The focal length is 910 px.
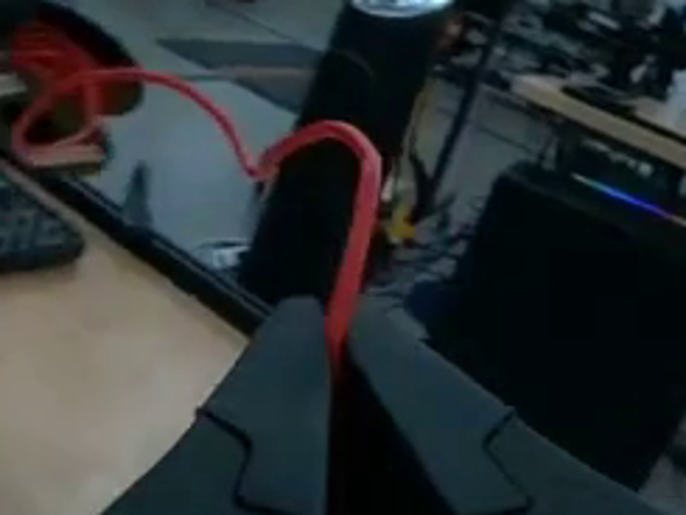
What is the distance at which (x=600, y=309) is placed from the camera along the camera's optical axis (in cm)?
218.5

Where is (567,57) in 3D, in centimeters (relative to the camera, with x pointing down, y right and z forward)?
(-62.0, 68.2, 284.4)

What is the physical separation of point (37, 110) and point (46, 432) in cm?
20.5

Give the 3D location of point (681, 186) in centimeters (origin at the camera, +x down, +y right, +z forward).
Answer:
(-20.6, 93.9, 265.1)

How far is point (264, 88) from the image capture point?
437.4cm

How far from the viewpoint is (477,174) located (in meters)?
3.324

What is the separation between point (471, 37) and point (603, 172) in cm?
56.5

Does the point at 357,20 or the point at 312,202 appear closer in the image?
the point at 357,20

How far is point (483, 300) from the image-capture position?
2.292 meters

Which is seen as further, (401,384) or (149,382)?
(149,382)

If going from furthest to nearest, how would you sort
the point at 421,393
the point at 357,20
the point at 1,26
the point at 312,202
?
the point at 312,202
the point at 357,20
the point at 1,26
the point at 421,393

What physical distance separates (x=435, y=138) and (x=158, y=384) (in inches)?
105.04

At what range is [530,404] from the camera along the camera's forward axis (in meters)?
2.308

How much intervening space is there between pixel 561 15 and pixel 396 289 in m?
0.979

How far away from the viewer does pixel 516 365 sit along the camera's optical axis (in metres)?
2.300

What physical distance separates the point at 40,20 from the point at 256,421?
310mm

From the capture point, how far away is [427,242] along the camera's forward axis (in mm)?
2884

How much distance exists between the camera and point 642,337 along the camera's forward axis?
85.09 inches

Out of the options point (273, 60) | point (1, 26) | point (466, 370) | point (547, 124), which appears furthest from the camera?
point (273, 60)

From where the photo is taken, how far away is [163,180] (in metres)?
3.021

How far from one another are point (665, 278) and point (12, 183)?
1.731 metres

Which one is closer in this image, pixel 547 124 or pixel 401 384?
pixel 401 384

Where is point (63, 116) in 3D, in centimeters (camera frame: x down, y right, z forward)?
(-5.4, -10.8, 33.9)
